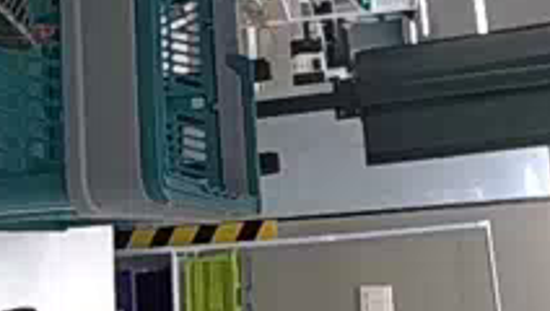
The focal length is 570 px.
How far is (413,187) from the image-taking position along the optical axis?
2.28 m

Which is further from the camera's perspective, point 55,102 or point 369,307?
point 369,307

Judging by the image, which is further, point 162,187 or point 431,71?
point 431,71

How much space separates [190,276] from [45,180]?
1769mm

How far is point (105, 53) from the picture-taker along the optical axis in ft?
1.12

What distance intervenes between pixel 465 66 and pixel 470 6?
490.8 cm

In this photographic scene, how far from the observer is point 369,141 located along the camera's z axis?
1637mm

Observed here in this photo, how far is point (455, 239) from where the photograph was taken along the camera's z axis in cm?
220.5

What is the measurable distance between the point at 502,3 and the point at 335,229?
12.262 ft

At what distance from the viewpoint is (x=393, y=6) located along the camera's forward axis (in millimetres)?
2443

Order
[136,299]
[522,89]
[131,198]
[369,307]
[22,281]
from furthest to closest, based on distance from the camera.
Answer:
[369,307]
[136,299]
[522,89]
[22,281]
[131,198]

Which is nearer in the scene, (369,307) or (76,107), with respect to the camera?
(76,107)

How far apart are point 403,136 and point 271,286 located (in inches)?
38.80

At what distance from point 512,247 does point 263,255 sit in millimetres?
970

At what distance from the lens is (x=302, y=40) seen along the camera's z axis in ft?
14.55

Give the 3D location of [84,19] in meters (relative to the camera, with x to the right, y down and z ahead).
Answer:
(-0.118, -0.084, 0.348)

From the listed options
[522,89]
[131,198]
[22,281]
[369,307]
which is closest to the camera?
[131,198]

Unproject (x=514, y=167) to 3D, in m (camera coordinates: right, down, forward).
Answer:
(0.934, 0.048, 2.226)

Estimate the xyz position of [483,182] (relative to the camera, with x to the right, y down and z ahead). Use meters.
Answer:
(0.819, 0.109, 2.238)

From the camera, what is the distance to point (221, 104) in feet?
2.06

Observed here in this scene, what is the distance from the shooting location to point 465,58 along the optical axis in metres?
1.58

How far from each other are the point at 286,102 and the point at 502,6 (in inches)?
167.17

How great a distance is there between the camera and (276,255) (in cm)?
232.6
